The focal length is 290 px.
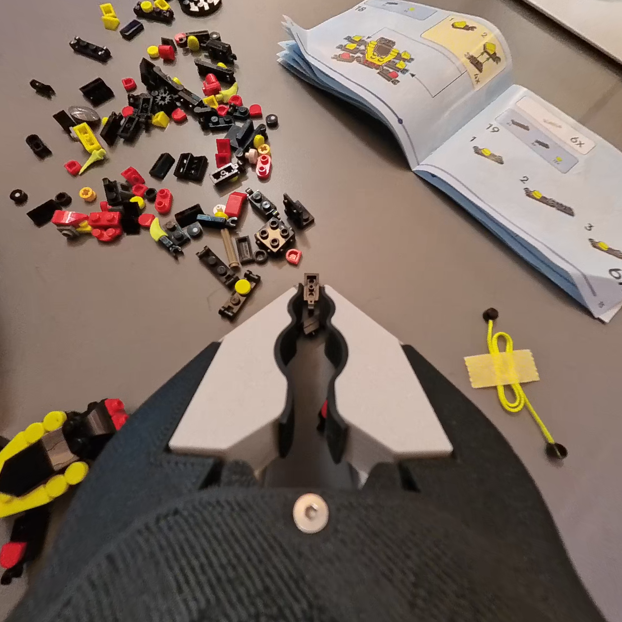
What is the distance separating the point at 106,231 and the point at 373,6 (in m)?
0.244

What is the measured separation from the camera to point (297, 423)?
0.459ft

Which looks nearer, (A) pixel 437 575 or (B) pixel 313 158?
(A) pixel 437 575

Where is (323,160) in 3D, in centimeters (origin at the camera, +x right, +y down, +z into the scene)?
(0.8, -9.5, 18.4)

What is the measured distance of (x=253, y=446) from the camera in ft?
0.217

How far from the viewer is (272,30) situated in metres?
0.217

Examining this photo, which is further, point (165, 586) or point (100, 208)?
point (100, 208)

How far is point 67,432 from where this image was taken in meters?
0.117

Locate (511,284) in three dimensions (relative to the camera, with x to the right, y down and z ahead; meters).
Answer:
(0.111, -0.015, 0.159)

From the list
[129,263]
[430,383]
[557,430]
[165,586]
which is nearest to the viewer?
[165,586]

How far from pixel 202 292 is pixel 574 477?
202 millimetres

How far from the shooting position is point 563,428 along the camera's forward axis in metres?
0.137

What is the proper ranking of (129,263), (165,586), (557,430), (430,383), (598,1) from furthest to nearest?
(598,1)
(129,263)
(557,430)
(430,383)
(165,586)

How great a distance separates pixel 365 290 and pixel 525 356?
86 mm

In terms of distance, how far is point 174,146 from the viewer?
0.617ft

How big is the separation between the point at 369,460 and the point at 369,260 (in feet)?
0.382

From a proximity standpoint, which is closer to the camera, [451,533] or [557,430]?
[451,533]

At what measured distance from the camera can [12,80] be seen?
20.4cm

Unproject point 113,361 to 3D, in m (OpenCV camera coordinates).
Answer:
(-0.101, 0.026, 0.149)

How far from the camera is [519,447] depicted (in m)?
0.135

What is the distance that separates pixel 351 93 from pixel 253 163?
2.86 inches

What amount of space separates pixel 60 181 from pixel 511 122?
11.22 inches

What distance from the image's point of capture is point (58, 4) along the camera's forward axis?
22.6cm
